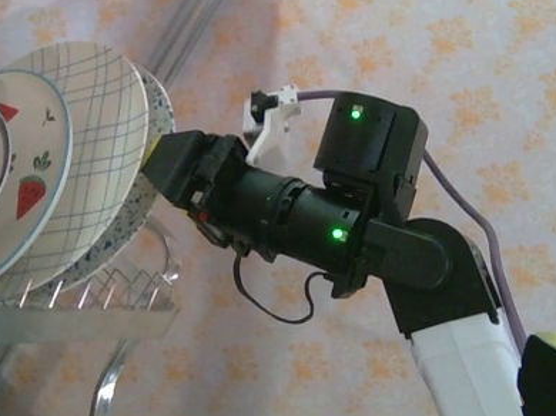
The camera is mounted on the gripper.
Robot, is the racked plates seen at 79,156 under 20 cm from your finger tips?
No.
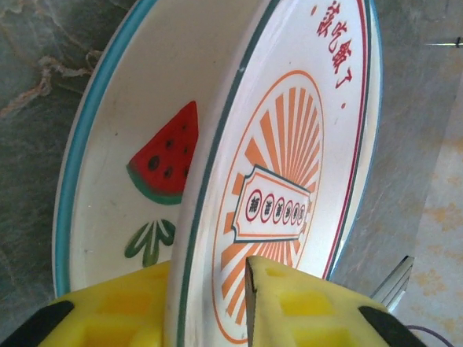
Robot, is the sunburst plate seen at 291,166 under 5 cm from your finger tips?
No.
